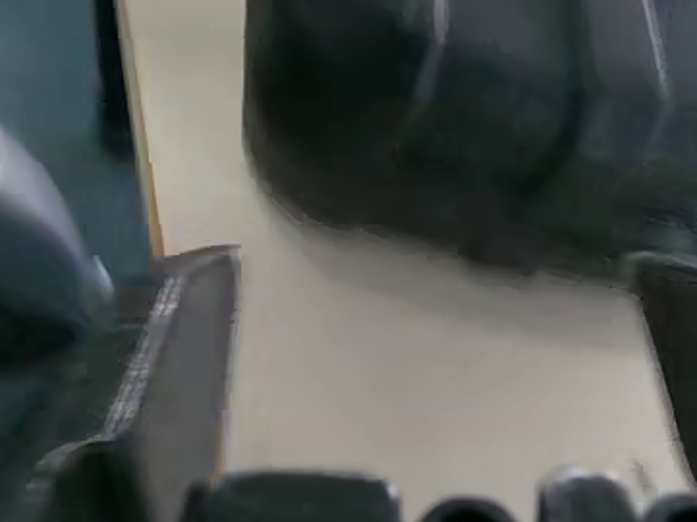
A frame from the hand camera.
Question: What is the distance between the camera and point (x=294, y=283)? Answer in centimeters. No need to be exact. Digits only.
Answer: 17

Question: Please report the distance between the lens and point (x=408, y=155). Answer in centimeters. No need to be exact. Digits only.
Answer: 15

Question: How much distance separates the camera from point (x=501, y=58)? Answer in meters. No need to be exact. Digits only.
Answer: 0.14

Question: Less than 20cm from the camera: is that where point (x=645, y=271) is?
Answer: yes

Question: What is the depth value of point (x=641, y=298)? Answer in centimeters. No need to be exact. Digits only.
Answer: 10

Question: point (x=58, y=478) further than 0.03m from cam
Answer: yes

